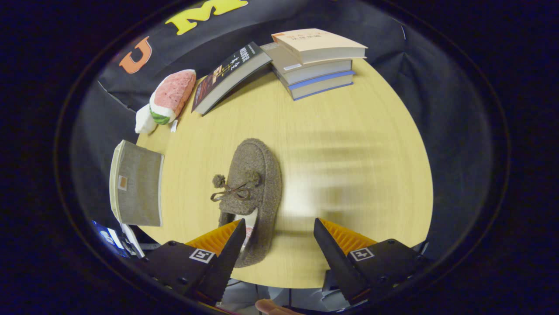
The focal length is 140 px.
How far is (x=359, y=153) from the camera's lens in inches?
8.99

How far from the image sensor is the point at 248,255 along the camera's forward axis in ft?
0.485

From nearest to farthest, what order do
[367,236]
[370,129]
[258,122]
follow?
1. [367,236]
2. [370,129]
3. [258,122]

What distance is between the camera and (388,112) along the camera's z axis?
240mm

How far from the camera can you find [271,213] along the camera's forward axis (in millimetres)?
188

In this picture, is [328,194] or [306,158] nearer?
[328,194]

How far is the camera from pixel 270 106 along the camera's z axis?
0.307 metres

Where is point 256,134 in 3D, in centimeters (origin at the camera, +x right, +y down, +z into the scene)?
(-5.8, -6.2, 28.8)

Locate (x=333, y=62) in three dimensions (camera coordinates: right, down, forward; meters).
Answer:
(0.105, -0.235, 0.210)

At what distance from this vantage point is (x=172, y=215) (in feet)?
0.886

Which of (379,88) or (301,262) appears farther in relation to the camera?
(379,88)

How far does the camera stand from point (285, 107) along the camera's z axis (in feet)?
0.971

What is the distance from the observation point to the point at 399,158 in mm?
205

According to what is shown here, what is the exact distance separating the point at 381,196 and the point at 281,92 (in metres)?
0.338

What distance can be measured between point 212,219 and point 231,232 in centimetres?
18.1

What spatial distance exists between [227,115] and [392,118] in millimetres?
406

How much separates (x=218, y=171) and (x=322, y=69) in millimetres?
336

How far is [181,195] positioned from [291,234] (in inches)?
11.38

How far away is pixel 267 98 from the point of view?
0.318m

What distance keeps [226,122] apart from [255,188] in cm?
23.4

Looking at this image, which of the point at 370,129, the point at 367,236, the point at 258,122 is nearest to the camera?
the point at 367,236

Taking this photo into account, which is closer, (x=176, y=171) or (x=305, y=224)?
(x=305, y=224)

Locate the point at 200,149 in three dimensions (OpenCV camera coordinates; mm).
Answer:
(-211, -31, 312)
